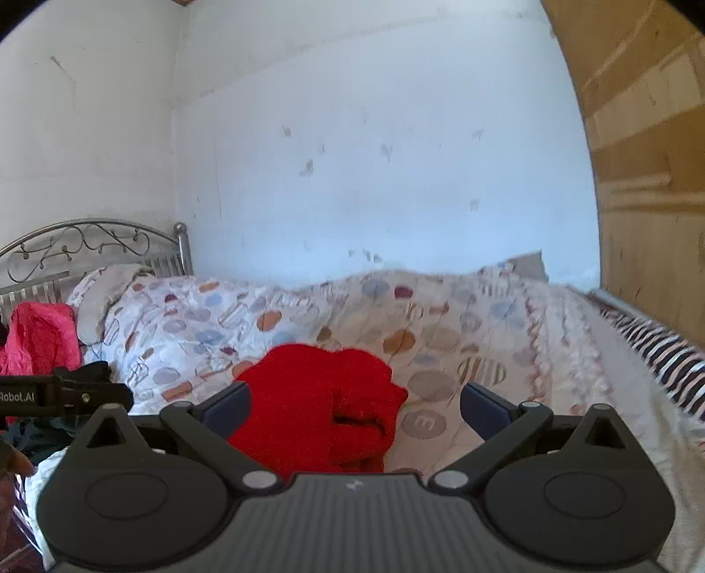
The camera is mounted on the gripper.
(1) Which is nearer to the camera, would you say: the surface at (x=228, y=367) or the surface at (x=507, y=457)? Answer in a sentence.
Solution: The surface at (x=507, y=457) is nearer the lens.
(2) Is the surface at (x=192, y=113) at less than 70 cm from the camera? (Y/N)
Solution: N
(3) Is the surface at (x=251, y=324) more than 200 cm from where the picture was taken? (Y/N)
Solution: N
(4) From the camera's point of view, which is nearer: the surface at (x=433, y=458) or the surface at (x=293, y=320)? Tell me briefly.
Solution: the surface at (x=433, y=458)
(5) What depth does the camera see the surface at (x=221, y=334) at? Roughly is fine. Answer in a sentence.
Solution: The camera is 73 cm from the surface at (x=221, y=334).
